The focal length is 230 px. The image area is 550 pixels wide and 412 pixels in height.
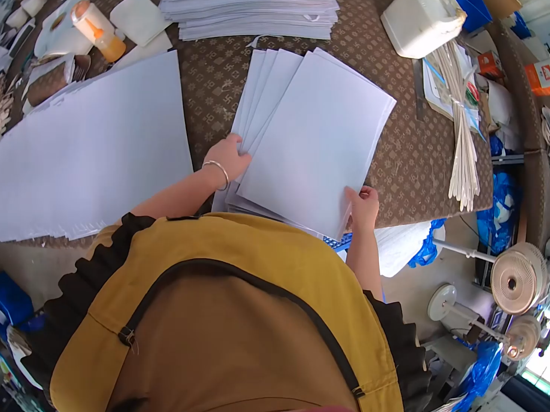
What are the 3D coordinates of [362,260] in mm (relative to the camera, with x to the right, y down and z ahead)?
(181, 113, 441)

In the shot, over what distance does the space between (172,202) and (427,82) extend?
810mm

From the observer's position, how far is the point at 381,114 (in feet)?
1.739

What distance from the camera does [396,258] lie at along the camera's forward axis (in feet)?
3.802

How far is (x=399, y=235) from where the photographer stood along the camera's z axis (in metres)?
1.110

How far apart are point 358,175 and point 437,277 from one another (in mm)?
1560

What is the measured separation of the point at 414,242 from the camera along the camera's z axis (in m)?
1.137

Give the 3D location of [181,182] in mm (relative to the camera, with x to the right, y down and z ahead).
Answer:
(-153, -38, 355)

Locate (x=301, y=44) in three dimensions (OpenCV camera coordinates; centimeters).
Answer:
(6.9, -44.5, 51.5)

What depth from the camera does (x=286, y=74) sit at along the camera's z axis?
1.633 feet

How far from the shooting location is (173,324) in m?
0.154

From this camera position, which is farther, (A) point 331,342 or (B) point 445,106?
(B) point 445,106

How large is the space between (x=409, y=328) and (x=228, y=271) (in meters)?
0.207

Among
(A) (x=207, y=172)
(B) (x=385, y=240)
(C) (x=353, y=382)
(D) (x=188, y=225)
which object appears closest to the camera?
(C) (x=353, y=382)

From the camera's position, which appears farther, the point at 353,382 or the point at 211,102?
the point at 211,102

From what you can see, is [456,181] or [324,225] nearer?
[324,225]

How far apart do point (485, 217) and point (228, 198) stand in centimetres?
200.4

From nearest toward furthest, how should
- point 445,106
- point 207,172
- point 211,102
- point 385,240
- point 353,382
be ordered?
point 353,382, point 207,172, point 211,102, point 445,106, point 385,240

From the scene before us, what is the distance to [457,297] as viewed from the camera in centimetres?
141.8

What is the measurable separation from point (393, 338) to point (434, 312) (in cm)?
182.2

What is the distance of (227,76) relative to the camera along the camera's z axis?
0.501 metres

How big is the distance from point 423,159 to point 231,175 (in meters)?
0.563

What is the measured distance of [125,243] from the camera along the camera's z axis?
224 millimetres
